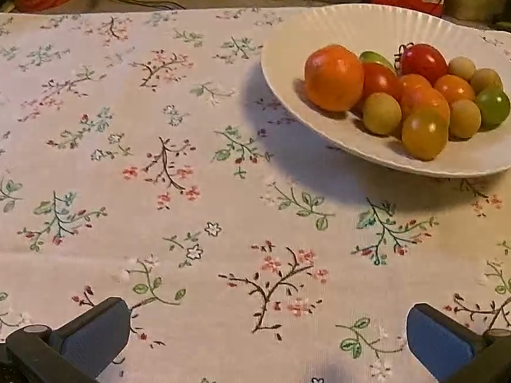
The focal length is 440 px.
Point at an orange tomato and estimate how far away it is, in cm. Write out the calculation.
Position in the image: (334, 78)
Edges: (304, 78), (364, 78)
Size in the image = 364 - 304 = 60 px
Actual size ~ 3.8 cm
Distance = focal length * actual size / size in the image = 440 * 3.8 / 60 = 27.9 cm
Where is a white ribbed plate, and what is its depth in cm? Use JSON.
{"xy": [357, 25], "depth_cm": 34.6}
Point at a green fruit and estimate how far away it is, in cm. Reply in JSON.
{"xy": [492, 101], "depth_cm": 26.6}
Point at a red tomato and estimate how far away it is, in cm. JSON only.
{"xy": [415, 57], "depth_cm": 30.7}
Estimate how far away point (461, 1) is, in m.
1.117
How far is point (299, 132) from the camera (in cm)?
29.3
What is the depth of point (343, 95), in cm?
26.0
